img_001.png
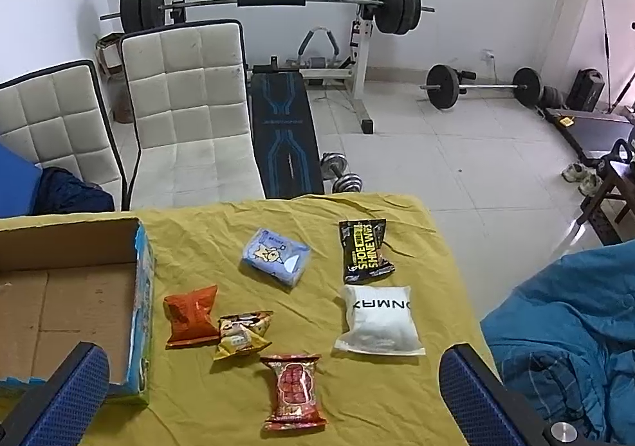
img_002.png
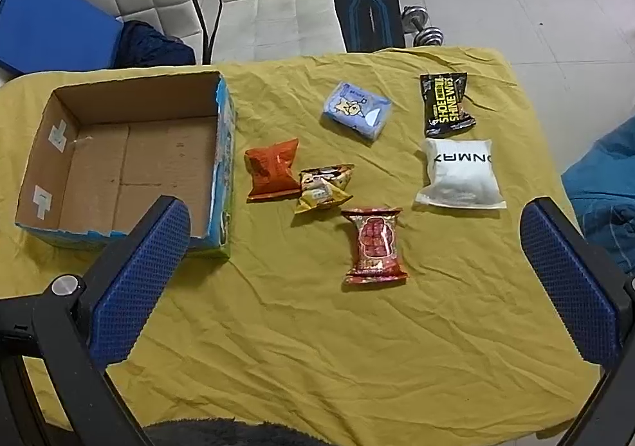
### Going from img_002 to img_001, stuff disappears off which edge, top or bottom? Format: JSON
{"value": "bottom"}

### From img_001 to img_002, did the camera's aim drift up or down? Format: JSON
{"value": "down"}

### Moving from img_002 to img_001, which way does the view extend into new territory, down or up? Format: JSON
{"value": "up"}

